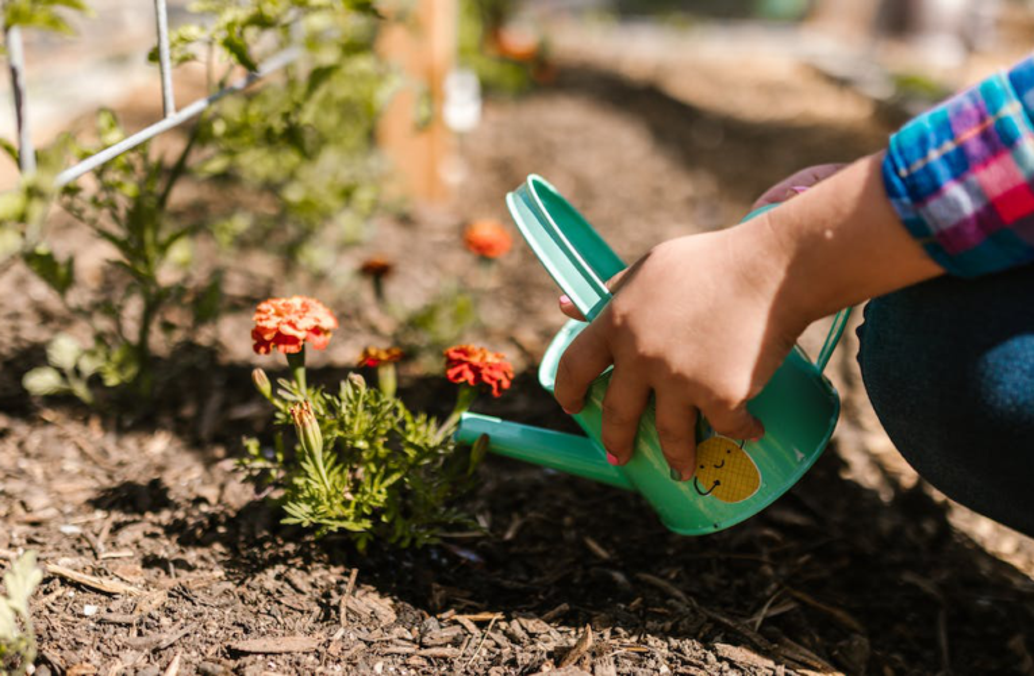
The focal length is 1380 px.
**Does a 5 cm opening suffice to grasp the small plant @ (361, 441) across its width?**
no

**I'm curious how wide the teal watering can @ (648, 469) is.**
14.2 cm

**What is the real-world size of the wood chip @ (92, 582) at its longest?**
4.7 cm

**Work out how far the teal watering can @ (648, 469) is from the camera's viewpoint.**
61.8 cm

